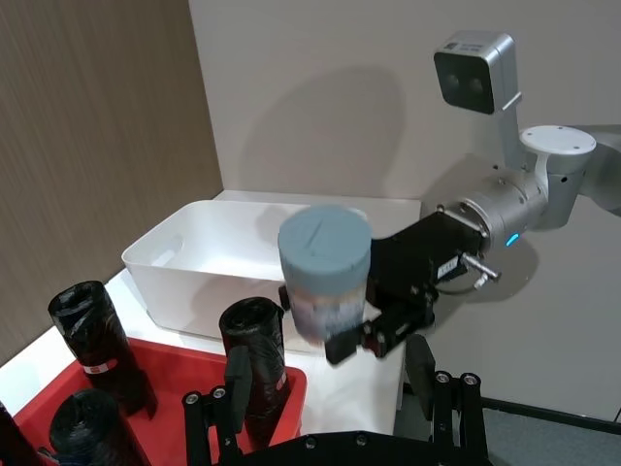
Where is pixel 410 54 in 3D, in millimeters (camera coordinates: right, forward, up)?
(180, 694, 316)

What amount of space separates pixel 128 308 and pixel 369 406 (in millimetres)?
388

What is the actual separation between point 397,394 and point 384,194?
502 mm

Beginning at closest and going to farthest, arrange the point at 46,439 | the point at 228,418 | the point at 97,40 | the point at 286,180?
the point at 228,418
the point at 46,439
the point at 97,40
the point at 286,180

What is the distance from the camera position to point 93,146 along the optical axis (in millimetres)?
596

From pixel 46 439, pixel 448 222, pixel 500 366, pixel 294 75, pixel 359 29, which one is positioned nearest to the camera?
pixel 448 222

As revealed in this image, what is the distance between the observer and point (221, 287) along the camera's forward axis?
1.455 ft

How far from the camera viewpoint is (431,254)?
27.0 cm

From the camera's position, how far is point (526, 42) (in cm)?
63.6

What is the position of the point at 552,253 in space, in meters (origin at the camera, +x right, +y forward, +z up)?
(0.512, 0.809, -0.054)

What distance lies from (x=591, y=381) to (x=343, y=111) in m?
0.881

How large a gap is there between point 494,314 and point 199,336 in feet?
2.360

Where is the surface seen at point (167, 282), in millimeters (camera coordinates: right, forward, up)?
(-177, 466, -66)

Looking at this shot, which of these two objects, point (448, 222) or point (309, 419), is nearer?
point (448, 222)

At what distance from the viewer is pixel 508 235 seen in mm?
300

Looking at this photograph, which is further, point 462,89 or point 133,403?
point 133,403

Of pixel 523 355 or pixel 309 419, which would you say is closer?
pixel 309 419

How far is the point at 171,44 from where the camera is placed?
2.437 ft

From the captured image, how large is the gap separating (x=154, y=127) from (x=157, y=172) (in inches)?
3.33

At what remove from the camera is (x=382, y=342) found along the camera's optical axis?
22.5cm

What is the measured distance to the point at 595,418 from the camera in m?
0.974

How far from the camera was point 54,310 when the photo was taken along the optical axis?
32.2 cm

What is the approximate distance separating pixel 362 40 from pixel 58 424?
71.4 centimetres
